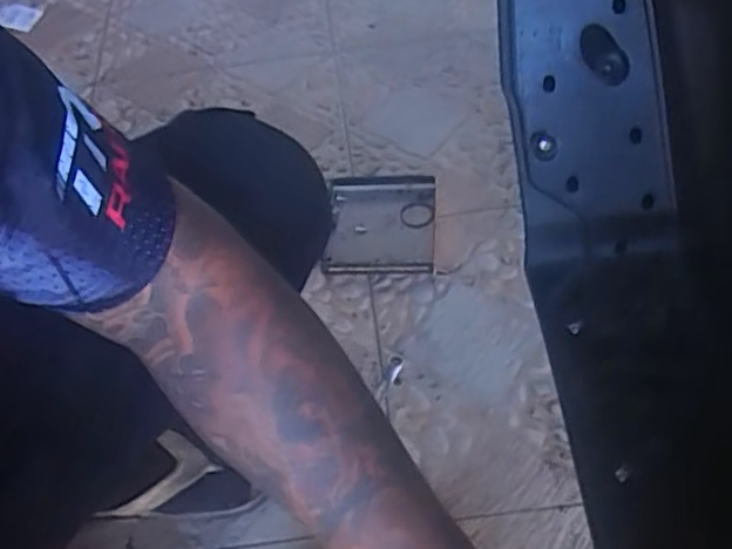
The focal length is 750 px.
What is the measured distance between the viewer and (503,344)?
0.832 metres

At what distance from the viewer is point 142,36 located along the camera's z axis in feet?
4.128

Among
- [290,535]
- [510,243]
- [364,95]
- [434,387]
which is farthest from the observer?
[364,95]

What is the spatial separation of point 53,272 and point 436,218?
0.682 metres

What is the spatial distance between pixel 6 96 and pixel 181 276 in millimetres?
110

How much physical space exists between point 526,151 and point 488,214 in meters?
0.436

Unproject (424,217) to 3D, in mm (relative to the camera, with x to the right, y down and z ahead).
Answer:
(74, -73, 955)

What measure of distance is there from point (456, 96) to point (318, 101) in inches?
8.10

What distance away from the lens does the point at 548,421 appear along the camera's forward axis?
2.515 feet

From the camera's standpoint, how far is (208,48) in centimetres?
123.1

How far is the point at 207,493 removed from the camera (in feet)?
2.354

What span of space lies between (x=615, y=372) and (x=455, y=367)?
35.6 cm

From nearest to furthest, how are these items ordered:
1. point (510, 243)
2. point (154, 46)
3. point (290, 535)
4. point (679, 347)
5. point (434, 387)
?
point (679, 347), point (290, 535), point (434, 387), point (510, 243), point (154, 46)

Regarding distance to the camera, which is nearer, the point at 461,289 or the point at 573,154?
the point at 573,154

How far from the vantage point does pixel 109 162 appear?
1.063ft

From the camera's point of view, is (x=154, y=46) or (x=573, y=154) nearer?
(x=573, y=154)

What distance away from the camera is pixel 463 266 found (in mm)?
894

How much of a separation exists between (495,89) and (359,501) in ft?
2.616

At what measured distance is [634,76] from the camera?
498mm

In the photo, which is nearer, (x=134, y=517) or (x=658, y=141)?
(x=658, y=141)

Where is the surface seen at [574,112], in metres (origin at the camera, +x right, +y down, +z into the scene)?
(0.139, -0.108, 0.503)

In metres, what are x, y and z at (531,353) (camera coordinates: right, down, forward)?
(0.180, 0.086, 0.813)

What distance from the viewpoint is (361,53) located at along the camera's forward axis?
1.170m
